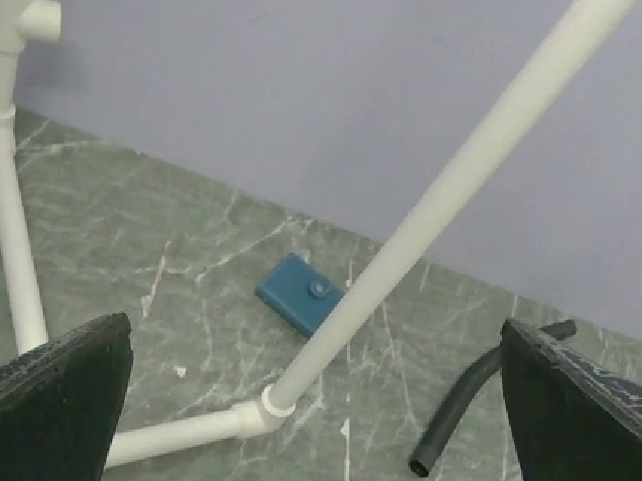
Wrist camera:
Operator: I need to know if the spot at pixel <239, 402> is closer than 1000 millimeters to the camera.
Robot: Yes
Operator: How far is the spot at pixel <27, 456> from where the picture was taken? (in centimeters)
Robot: 10.1 centimeters
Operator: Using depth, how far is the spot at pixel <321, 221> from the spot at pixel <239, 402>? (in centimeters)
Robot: 31.3 centimeters
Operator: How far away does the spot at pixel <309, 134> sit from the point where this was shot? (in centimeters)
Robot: 75.2 centimeters
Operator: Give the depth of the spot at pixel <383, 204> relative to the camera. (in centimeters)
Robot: 82.4 centimeters
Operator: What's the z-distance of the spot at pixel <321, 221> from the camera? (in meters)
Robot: 0.839 meters
